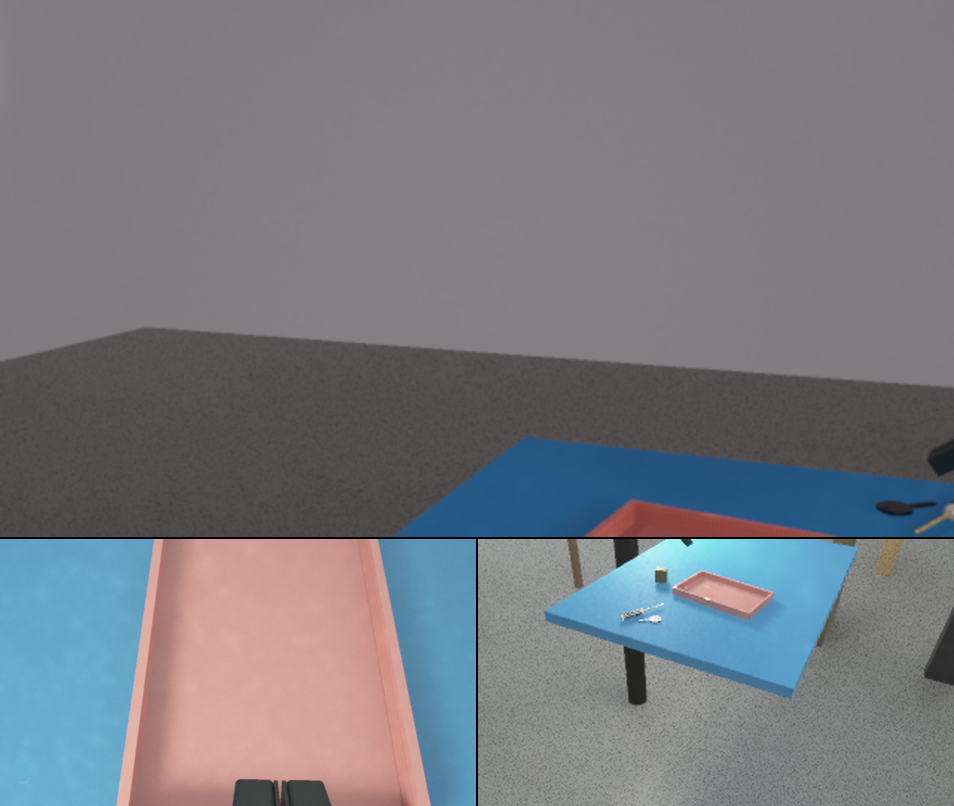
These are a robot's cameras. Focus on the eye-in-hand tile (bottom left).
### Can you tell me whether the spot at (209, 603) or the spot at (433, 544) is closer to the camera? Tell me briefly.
That's the spot at (209, 603).

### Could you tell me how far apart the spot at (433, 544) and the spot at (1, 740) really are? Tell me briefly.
roughly 0.305 m

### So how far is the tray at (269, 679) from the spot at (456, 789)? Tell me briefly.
Around 0.113 m, point to point.

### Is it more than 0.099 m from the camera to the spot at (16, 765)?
Yep

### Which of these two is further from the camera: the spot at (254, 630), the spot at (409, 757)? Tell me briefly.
The spot at (254, 630), by depth.

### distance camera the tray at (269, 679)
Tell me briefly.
The tray at (269, 679) sits about 0.248 m away.

